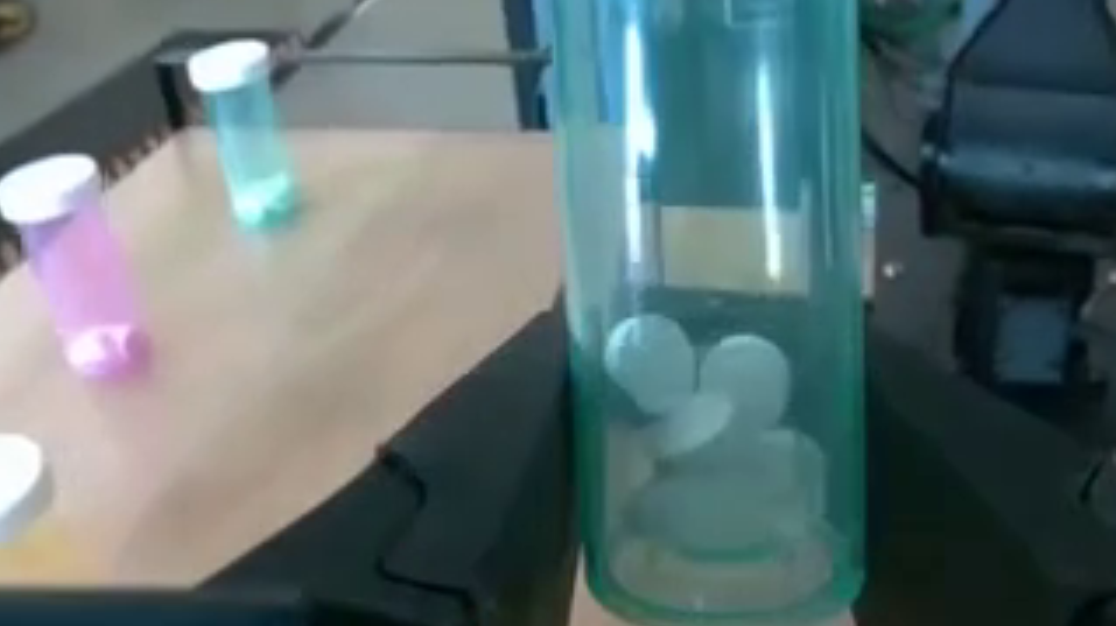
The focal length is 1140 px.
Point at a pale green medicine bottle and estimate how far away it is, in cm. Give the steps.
Location: (708, 201)
Opposite edges: (557, 193), (865, 187)
Size in the image = √((865 - 557)² + (193 - 187)²) = 308 px
True size ≈ 2.5 cm
Distance from the camera = focal length × true size / size in the image = 1140 × 2.5 / 308 = 9.3 cm
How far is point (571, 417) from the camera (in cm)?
9.0
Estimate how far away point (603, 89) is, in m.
0.089
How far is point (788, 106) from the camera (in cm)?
8.7
